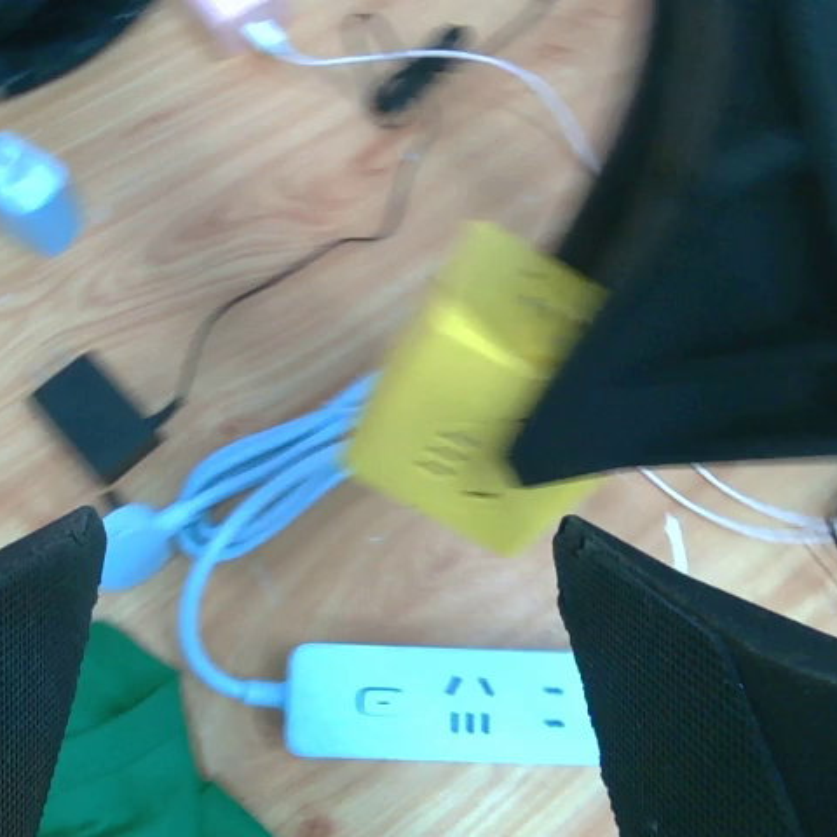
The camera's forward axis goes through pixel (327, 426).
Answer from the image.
Query: Could you work out the 3D offset from the gripper's fingertips to the plug? Three numbers please, in metres, along the camera axes: x right, y down, z forward.
Result: [-0.080, 0.031, 0.158]
Query: Relative to the point where the closed fingertips meet, find the position of the white power strip along the camera axes x right, y down, z forward. Give the answer in metres.
Result: [0.050, 0.095, 0.152]
